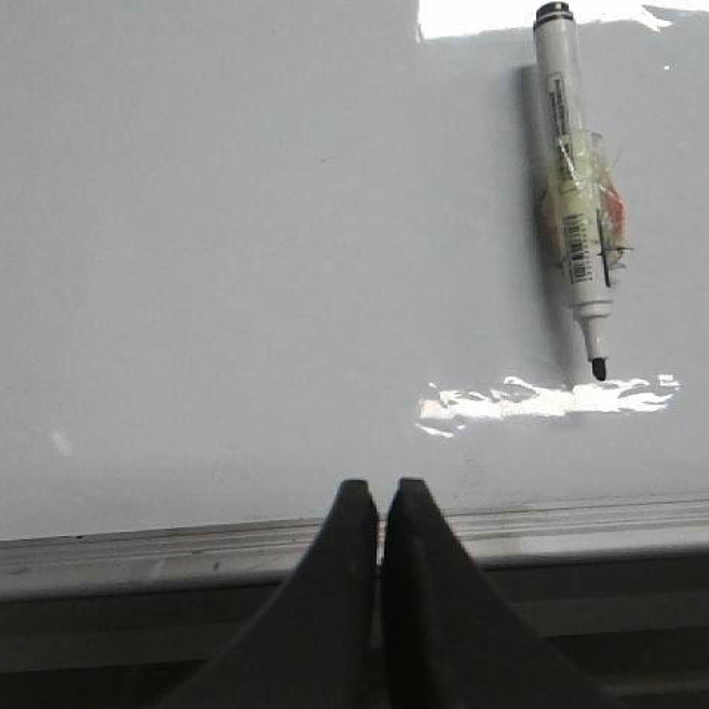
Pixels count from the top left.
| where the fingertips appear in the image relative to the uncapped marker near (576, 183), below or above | below |
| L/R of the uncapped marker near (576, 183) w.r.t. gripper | right |
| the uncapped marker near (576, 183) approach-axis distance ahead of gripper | 6.1 inches |
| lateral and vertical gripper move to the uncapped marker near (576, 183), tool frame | right: 2.7 inches, then up: 1.1 inches |
